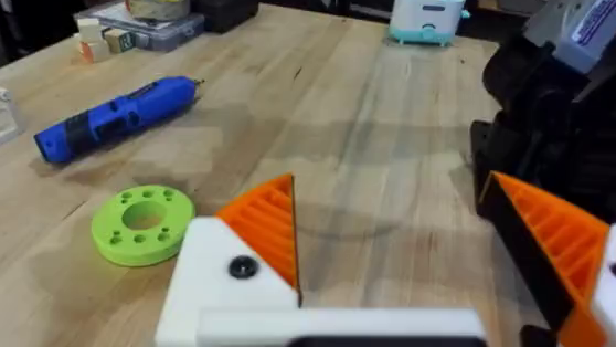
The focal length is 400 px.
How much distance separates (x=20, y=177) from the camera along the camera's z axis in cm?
41.3

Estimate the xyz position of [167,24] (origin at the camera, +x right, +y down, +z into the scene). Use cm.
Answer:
(-24.6, -26.0, 69.5)

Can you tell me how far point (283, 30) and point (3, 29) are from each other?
2.249 metres

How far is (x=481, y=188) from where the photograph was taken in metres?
0.446

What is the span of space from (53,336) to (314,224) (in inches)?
9.01

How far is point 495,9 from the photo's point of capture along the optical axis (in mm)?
1693

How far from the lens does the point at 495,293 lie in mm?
353

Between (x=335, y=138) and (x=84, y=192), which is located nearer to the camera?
(x=84, y=192)

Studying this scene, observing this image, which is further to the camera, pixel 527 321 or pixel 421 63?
pixel 421 63

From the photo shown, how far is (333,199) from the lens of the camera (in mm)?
428

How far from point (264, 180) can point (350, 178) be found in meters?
0.098

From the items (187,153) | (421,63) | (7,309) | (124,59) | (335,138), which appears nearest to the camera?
(7,309)

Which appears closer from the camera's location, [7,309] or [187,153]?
[7,309]

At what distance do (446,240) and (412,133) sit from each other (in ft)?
0.634

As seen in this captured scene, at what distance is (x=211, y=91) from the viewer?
1.946ft

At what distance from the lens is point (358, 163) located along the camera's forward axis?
19.06 inches

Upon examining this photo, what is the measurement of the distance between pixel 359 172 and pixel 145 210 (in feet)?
0.771

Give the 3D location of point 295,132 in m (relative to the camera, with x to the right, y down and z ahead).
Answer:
(-0.017, -0.054, 0.525)

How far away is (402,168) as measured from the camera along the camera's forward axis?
1.588 ft

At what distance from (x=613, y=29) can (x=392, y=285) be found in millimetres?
293

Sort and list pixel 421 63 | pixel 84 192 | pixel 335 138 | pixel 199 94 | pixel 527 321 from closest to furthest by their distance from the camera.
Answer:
1. pixel 527 321
2. pixel 84 192
3. pixel 335 138
4. pixel 199 94
5. pixel 421 63

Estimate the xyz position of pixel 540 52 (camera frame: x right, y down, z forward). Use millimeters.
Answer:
(211, -110, 370)

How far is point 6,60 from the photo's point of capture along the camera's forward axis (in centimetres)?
254.3
